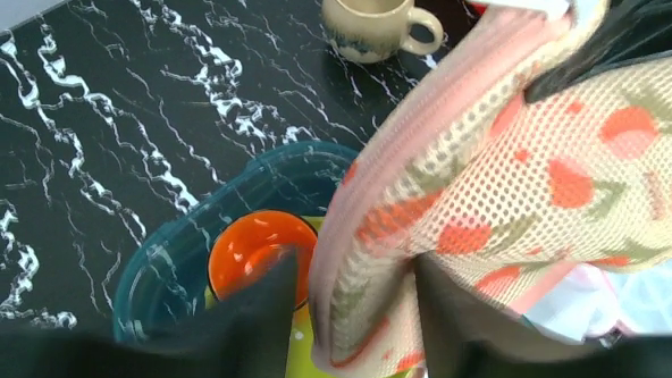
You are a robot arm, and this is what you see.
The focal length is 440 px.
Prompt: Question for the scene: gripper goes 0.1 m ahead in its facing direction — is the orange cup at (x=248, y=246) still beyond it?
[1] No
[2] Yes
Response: [2] Yes

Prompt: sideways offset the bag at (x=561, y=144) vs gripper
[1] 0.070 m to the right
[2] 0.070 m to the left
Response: [1] 0.070 m to the right

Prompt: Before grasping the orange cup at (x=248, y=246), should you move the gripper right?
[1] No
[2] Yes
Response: [1] No

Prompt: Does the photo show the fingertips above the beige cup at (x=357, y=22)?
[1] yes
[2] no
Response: [2] no

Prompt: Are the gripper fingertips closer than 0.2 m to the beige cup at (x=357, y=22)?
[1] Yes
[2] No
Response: [2] No

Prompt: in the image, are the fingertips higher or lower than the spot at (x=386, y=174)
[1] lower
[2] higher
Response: [1] lower

